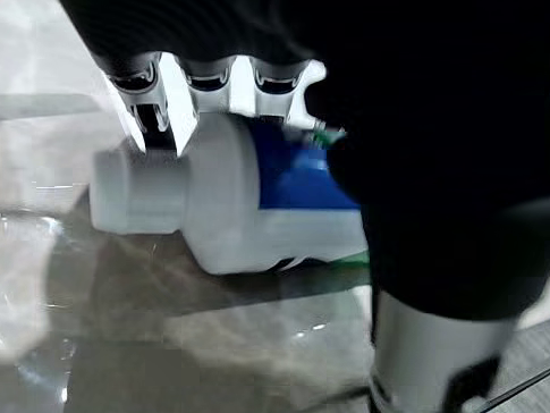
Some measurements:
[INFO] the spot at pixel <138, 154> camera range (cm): 13.1
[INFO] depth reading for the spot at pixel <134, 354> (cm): 11.2
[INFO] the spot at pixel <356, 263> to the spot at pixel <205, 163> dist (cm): 8.7
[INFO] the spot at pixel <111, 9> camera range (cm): 7.0
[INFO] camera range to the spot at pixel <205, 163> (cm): 12.7
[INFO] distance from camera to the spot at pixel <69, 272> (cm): 11.9
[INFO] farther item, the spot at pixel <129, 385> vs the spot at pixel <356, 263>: spot at pixel <356, 263>
